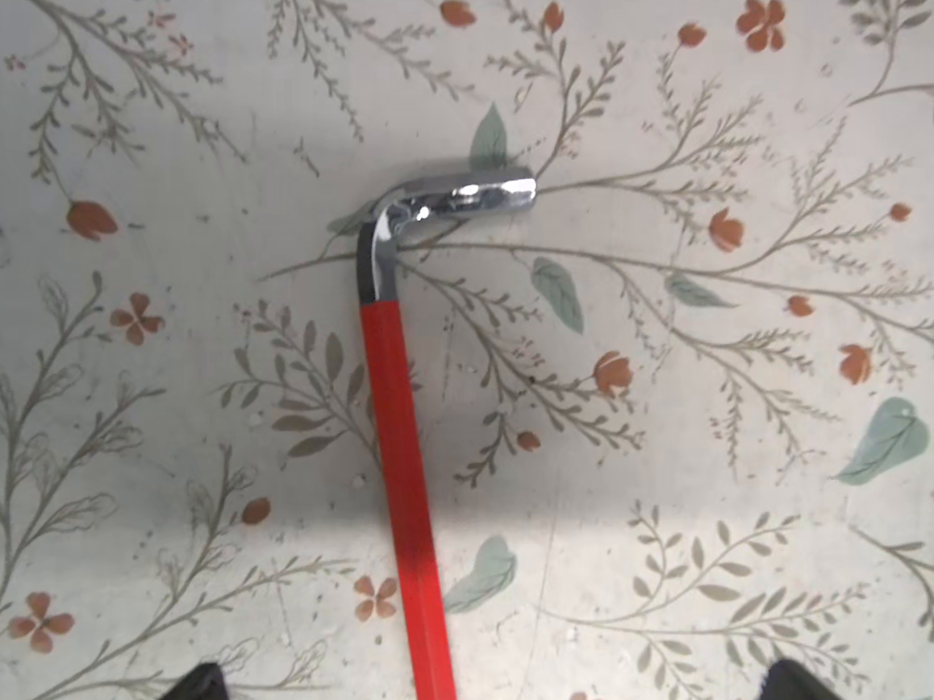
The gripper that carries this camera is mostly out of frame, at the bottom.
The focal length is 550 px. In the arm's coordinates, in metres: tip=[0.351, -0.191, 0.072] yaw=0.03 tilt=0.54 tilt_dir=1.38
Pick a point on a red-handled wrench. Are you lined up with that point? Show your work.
Red-handled wrench: at (402, 435)
Going straight down, the gripper lands at: (462, 590)
Error right in the picture ≈ -0.017 m
Error up in the picture ≈ 0.042 m
Picture right, in the arm's axes = (cos(yaw), sin(yaw)) = (cos(0.03), sin(0.03)) = (1.000, 0.030)
Picture up, in the arm's axes = (-sin(yaw), cos(yaw)) = (-0.030, 1.000)
Move = error right × picture right + error up × picture up = -0.017 × (1.000, 0.030) + 0.042 × (-0.030, 1.000) = (-0.018, 0.041) m
Goal = tip + move = (0.351, -0.191) + (-0.018, 0.041) = (0.333, -0.150) m
Distance to move = √((-0.018)² + 0.041²) = 0.045 m
Lined up (within 0.02 m)? 0.045 ≥ 0.02, so no
